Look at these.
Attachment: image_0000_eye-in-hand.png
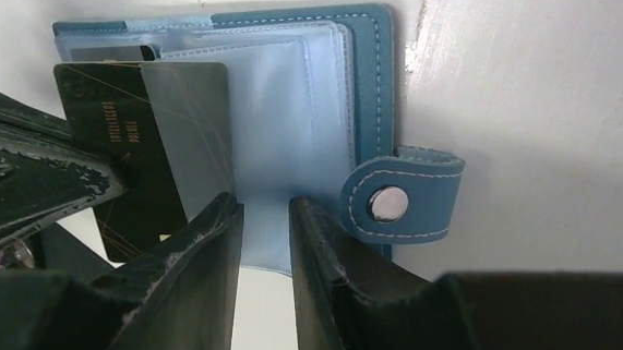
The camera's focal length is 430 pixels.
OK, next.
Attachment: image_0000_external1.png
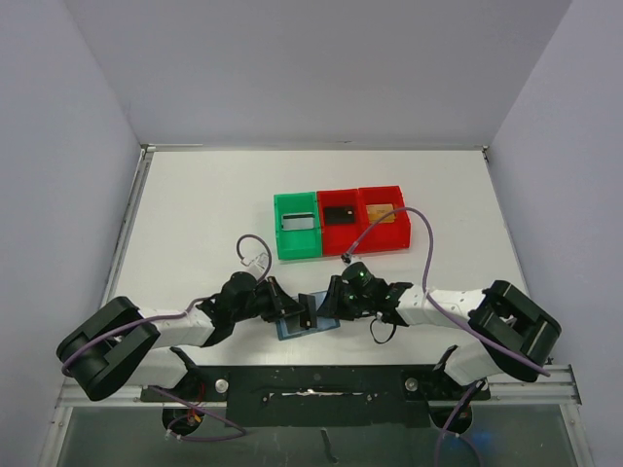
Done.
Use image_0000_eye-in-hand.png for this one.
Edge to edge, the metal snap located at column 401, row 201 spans 1.0 centimetres.
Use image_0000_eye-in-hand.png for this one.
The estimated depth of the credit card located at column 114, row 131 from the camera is 14.5 centimetres.
